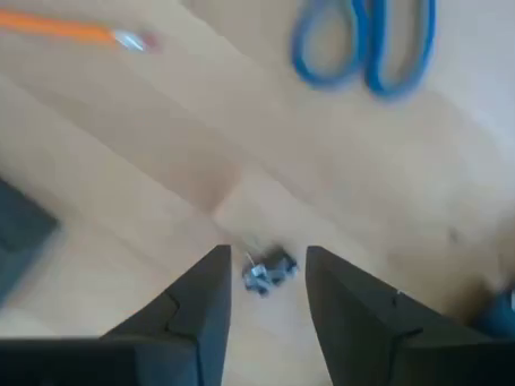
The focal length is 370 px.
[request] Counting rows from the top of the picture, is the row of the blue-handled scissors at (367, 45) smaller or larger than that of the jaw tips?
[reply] Smaller.
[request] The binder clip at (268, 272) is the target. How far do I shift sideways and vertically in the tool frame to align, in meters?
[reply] Right by 0.008 meters; down by 0.071 meters.
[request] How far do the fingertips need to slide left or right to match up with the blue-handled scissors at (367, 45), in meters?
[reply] Right by 0.060 meters.
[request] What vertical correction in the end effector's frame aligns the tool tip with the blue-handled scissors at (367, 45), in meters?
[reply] Up by 0.066 meters.
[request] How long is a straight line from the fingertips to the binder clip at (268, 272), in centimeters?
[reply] Approximately 13.6 centimeters.
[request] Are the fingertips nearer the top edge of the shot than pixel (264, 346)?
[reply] Yes.
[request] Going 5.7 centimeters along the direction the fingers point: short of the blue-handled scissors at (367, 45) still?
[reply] Yes.
